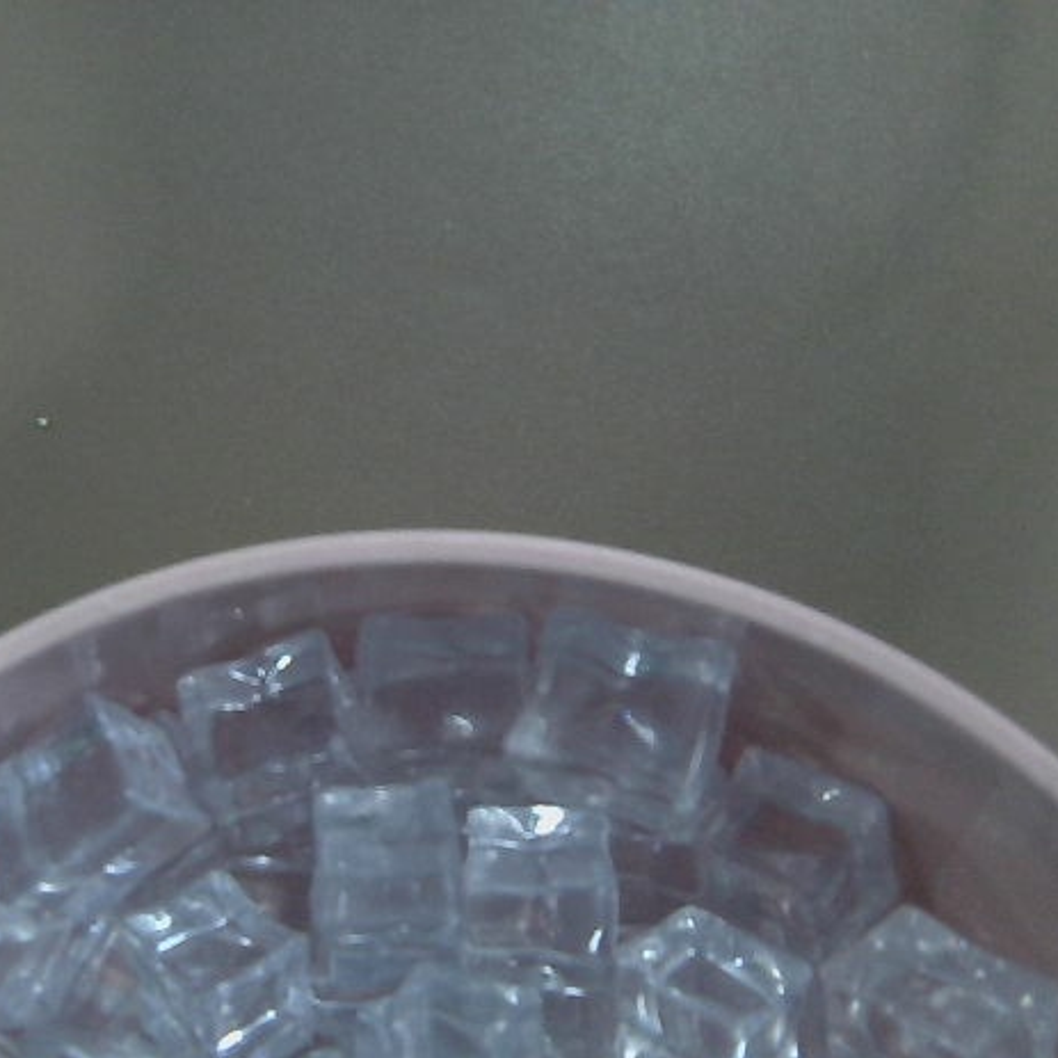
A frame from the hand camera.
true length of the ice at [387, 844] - 30 mm.
